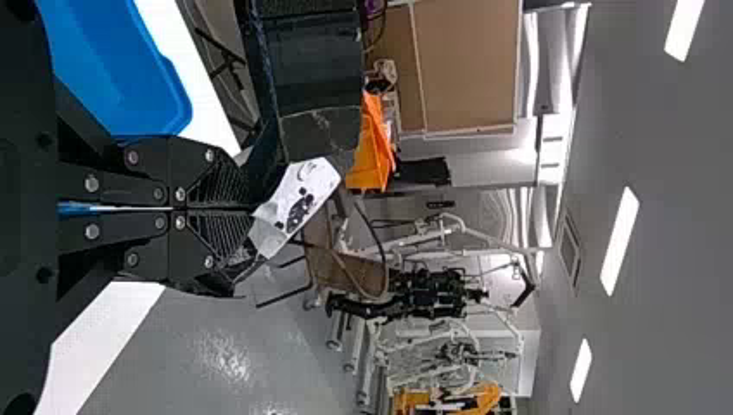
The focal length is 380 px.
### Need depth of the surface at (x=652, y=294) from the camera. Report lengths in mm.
3227

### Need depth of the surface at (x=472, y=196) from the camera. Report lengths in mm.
5154

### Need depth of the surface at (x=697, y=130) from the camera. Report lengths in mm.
2517

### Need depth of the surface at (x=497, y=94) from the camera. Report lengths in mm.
3566

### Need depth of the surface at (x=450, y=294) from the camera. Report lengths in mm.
3061

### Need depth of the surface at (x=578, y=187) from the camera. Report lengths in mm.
4595

